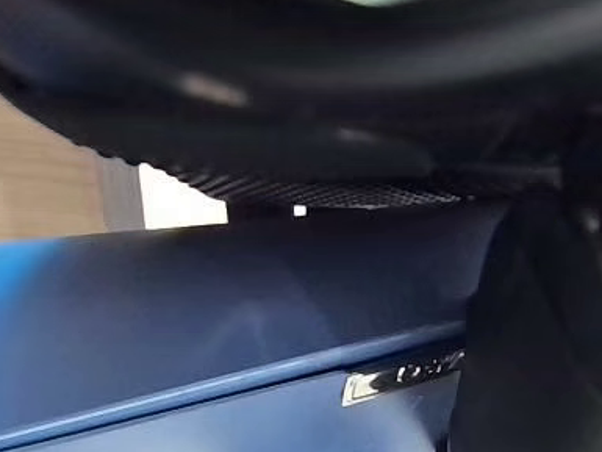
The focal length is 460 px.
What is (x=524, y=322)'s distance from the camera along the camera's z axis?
5.0cm

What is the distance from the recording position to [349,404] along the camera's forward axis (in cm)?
7.2

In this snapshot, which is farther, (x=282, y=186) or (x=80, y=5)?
(x=282, y=186)

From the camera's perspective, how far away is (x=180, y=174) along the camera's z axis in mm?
74

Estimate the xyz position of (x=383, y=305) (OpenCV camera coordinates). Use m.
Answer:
(0.013, 0.013, 0.074)

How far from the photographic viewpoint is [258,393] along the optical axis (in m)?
0.07

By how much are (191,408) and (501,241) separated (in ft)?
0.16

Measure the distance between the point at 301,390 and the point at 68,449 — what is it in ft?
0.11

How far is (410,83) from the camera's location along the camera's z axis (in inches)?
1.92

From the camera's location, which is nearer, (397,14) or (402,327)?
(397,14)

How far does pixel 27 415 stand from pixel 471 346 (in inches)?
2.44

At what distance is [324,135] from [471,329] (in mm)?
34

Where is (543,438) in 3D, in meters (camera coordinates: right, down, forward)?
(0.028, 0.025, 0.048)

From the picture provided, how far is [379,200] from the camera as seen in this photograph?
0.09 meters

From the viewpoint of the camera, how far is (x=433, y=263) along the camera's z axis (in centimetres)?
7.9

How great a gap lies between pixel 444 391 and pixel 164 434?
0.05 m

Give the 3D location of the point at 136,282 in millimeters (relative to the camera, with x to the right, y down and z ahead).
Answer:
(-26, 9, 79)

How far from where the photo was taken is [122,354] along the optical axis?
71 millimetres

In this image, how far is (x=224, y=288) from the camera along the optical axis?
7.8cm
